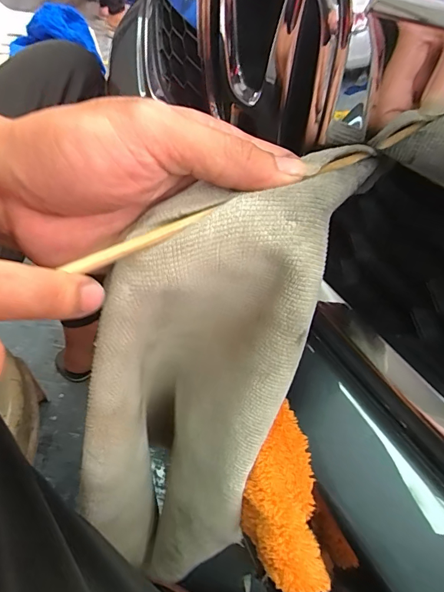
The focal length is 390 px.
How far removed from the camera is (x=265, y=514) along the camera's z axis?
21.7cm

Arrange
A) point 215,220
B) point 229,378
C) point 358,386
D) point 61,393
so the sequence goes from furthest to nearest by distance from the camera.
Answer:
point 61,393, point 358,386, point 229,378, point 215,220

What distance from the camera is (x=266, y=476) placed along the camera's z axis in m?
0.217

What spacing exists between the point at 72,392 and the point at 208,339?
615mm

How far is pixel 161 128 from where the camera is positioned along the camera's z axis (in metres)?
0.148

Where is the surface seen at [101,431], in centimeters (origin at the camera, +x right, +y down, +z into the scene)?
(-6.3, 7.1, 20.6)

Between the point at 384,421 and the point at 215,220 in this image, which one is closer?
the point at 215,220

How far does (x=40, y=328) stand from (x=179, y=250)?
78.8 centimetres

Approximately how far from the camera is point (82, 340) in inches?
27.99

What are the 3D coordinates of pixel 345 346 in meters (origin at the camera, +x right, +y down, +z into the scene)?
(0.079, 0.032, 0.251)

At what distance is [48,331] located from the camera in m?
0.839

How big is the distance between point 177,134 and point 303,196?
5.8 cm

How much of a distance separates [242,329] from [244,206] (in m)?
0.070

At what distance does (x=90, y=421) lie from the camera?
20.2cm

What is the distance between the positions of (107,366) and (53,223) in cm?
6.8

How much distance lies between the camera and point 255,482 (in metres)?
0.219

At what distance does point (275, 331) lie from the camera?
18.6cm

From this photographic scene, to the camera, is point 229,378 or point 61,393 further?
point 61,393

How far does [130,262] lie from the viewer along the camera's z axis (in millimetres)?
164

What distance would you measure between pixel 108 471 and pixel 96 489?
0.019 meters

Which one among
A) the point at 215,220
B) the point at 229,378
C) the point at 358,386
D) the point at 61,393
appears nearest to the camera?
the point at 215,220

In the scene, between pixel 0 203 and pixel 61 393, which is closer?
pixel 0 203

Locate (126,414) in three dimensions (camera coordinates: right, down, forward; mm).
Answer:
(-52, 64, 214)
